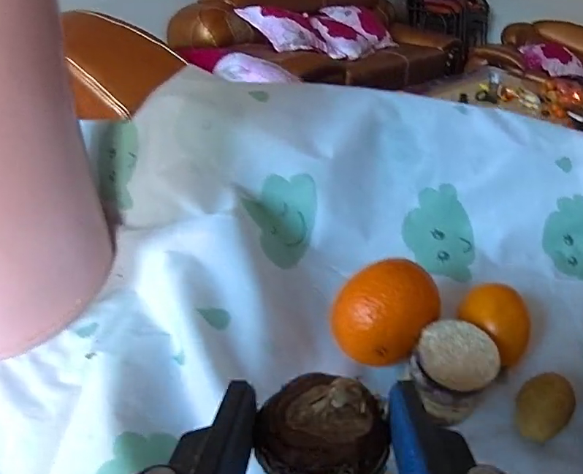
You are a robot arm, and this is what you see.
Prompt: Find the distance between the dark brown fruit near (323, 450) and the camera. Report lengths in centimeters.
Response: about 10.3 cm

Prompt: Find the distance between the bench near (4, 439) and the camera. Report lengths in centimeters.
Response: about 14.3 cm

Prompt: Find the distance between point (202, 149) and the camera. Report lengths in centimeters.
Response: about 25.4 cm

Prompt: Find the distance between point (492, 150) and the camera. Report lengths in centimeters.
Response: about 26.8 cm

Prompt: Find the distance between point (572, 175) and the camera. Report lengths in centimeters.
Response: about 25.9 cm

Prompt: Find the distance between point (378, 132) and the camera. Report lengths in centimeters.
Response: about 27.4 cm

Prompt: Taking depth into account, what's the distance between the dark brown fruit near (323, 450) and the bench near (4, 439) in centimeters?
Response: about 13.7 cm

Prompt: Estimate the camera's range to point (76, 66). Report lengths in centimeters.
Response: about 92.9 cm

